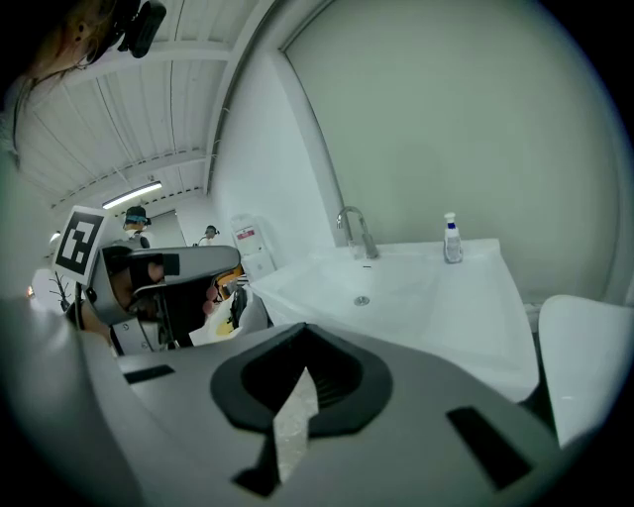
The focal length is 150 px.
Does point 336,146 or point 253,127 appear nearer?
point 336,146

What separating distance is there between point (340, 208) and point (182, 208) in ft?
14.303

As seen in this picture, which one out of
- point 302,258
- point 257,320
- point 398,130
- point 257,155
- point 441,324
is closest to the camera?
point 441,324

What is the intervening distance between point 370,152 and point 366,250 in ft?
1.684

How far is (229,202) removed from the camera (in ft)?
7.127

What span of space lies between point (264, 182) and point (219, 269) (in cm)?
128.8

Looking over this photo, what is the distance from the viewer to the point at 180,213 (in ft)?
10.279

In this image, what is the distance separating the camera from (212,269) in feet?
0.420

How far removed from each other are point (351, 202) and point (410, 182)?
1.186 ft

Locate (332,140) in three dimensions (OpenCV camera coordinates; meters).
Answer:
(0.123, -0.696, 0.777)

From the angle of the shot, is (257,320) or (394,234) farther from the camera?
(257,320)

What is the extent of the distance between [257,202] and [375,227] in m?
1.194

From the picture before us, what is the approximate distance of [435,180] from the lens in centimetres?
49.9

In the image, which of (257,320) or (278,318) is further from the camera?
(257,320)

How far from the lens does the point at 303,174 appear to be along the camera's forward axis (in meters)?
0.858

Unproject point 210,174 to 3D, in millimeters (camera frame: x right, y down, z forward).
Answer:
(-2181, -1702, 2617)

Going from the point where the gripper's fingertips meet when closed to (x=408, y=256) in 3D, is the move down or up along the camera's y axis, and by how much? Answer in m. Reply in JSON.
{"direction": "up", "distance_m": 0.041}

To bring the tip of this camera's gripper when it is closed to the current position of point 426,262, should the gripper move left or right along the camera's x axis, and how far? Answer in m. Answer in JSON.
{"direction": "right", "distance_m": 0.418}

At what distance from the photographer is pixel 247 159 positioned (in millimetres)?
1289

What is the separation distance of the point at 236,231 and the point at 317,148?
1187mm

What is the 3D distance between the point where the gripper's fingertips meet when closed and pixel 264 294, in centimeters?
57.5

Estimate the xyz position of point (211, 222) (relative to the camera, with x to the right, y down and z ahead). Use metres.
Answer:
(-2.768, -0.871, 3.608)

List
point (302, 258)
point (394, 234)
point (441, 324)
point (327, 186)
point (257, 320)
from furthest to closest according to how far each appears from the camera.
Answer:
point (257, 320)
point (302, 258)
point (327, 186)
point (394, 234)
point (441, 324)

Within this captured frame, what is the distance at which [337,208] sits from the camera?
0.903m

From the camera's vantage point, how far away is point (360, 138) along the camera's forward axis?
25.93 inches

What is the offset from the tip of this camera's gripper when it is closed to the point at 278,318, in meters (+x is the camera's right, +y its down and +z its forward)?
(-0.163, 0.277, 0.611)

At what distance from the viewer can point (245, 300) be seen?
1469 millimetres
